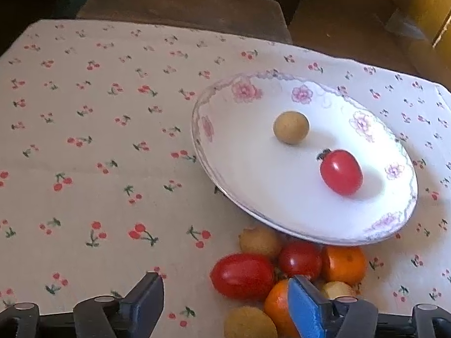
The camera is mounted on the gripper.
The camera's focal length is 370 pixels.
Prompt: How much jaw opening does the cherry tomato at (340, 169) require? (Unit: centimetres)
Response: 3.9 centimetres

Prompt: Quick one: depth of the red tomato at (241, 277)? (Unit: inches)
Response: 8.1 inches

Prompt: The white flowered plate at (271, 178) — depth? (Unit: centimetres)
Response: 27.7 centimetres

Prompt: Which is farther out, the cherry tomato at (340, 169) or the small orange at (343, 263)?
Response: The cherry tomato

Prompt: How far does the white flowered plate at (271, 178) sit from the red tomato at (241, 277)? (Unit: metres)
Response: 0.097 metres

